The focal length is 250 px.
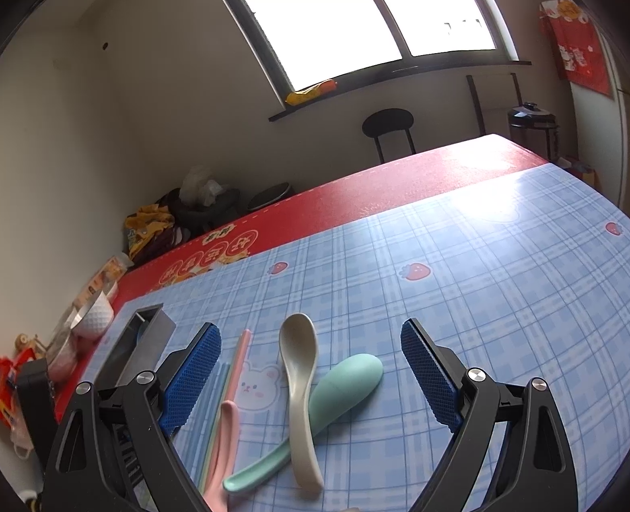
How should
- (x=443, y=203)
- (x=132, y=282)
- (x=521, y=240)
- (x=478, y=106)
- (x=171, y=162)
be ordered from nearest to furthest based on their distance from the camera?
(x=521, y=240), (x=443, y=203), (x=132, y=282), (x=478, y=106), (x=171, y=162)

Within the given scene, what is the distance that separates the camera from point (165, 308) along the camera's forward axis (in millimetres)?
381

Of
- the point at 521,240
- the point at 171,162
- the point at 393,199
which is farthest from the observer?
the point at 171,162

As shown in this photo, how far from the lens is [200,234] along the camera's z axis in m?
1.098

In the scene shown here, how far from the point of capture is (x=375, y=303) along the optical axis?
0.710 feet

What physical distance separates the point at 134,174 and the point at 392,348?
145.1 cm

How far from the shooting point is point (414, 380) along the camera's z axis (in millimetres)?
145

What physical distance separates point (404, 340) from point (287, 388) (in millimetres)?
118

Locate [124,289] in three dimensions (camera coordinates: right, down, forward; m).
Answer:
(-0.588, 0.101, 0.598)

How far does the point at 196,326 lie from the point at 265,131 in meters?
1.061

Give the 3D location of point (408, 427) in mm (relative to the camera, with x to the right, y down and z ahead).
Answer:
(59, 106, 120)

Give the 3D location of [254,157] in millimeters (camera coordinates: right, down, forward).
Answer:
(-300, -500, 1163)

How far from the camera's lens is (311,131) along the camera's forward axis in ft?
3.545

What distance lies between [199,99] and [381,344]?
1.351 metres

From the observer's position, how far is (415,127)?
102.4 cm

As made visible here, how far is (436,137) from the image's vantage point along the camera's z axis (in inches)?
40.82

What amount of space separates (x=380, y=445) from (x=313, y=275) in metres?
0.200

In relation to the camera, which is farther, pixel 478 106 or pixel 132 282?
pixel 478 106

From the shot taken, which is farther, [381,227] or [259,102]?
[259,102]

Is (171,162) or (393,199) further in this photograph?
(171,162)

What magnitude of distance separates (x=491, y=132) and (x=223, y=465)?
1.550m

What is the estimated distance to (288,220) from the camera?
1.466 ft

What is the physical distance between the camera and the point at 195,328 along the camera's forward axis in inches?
11.68
